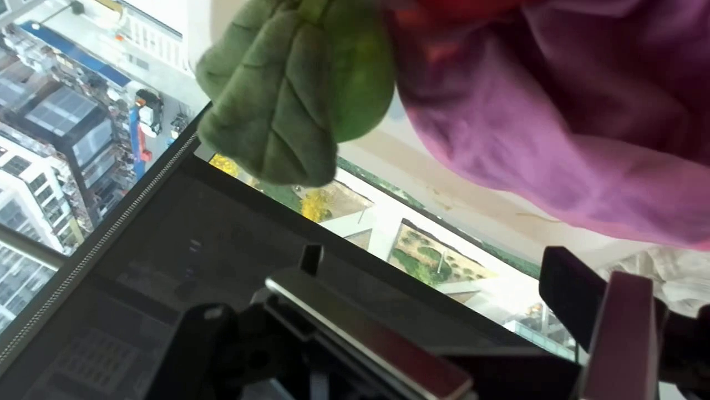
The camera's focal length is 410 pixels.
Prompt: I want to know how far the spot at (494, 170) is from the camera. Roughly is fine. Tell me briefly.
Response: The spot at (494, 170) sits about 21cm away.

Prompt: For this image, is the spot at (669, 43) less than 8cm away from the camera? True or false?
Response: false

Prompt: Find the depth of the spot at (480, 203). Roughly is fine. Tell me briefly.
Response: Approximately 29cm.

Prompt: I'm trying to tell which is farther from the camera, the spot at (667, 68) or the spot at (494, 331). Tell me briefly.
Response: My answer is the spot at (494, 331).

